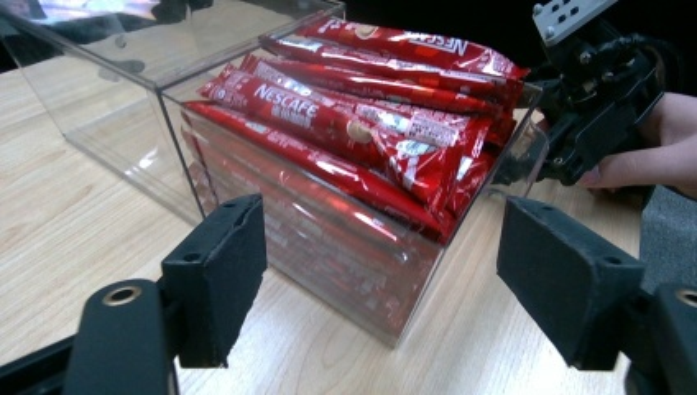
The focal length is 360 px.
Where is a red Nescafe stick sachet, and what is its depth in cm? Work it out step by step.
Position in the image: (449, 53)
Endpoints: (302, 26), (514, 65)
Size in pixels = sqrt((514 - 302)^2 + (65 - 26)^2) = 216 px
Physical size ≈ 13.3 cm
Depth = focal length * physical size / size in pixels = 360 * 13.3 / 216 = 22.2 cm
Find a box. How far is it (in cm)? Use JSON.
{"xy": [124, 107], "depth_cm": 19.4}
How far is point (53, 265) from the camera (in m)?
0.22
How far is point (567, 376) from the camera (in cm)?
18.9
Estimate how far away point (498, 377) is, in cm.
18.7
